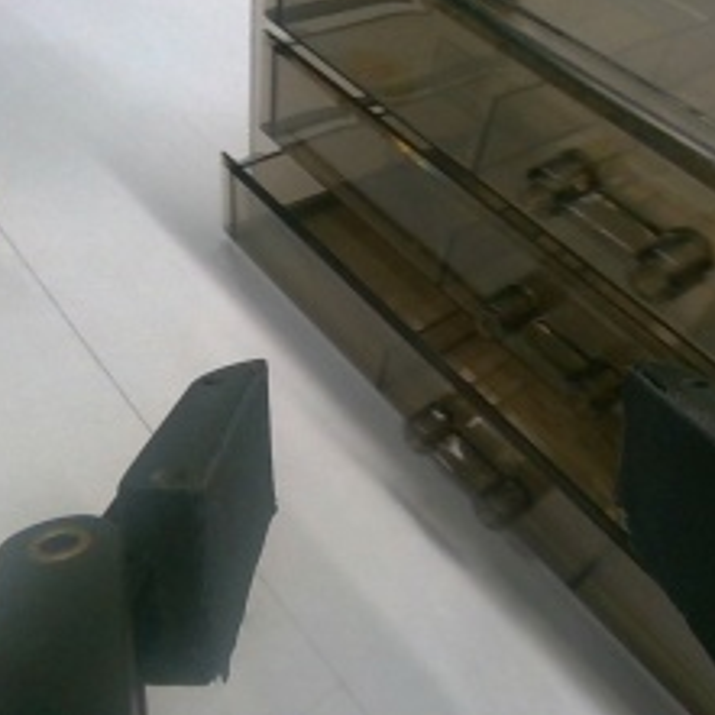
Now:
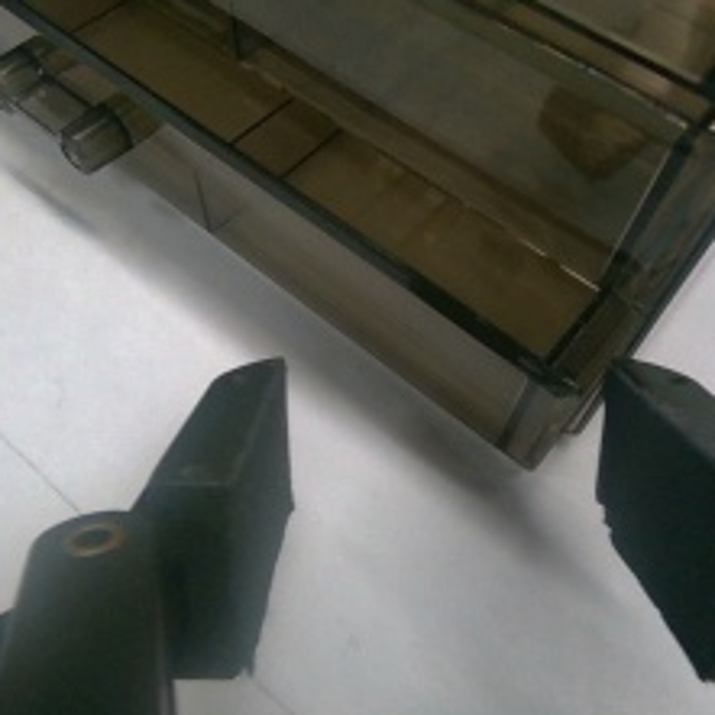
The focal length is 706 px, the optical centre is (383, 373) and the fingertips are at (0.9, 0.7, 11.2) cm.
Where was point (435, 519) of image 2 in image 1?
out of view
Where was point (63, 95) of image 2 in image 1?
[480, 462]
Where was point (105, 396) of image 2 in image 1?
out of view
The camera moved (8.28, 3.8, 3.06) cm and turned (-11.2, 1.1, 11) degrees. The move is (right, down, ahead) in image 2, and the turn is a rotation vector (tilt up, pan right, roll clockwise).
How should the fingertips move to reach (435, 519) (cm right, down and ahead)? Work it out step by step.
Same point in image 1: out of view, so can't triangulate
Estimated depth ≈ 12.3 cm
Right of the camera = (x - centre x) × depth / focal length = (435 - 383) × 12.3 / 706 = 0.9 cm
Down from the camera = (y - centre y) × depth / focal length = (519 - 373) × 12.3 / 706 = 2.5 cm
From the fingertips = (right, down, depth) - fingertips = (0.9, 2.5, 12.3) - (0.9, 0.7, 11.2) = (0.0, 1.8, 1.1) cm
Between the fingers? no
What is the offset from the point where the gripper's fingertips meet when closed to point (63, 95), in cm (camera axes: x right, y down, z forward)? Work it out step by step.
Same point in image 1: (480, 462)
Lens distortion: small
Without the rotation = (480, 462) rotated by (11.2, -1.1, -11) degrees = (468, 305)
Shift in x = 468 - 63 = 405 px
Pixels from centre = 468 - 383 = 85 px
Depth = (focal length × move right - pixels from centre × move ahead) / shift = (706 × 8.28 - 85 × 3.06) / 405 = (5845.68 - 260.1) / 405 = 5585.58 / 405 = 13.8 cm
Right of the camera = (x - centre x) × depth / focal length = (63 - 383) × 13.8 / 706 = -6.3 cm
Down from the camera = (y - centre y) × depth / focal length = (95 - 373) × 13.8 / 706 = -5.4 cm
From the fingertips = (right, down, depth) - fingertips = (-6.3, -5.4, 13.8) - (0.9, 0.7, 11.2) = (-7.2, -6.1, 2.6) cm
Between the fingers? no
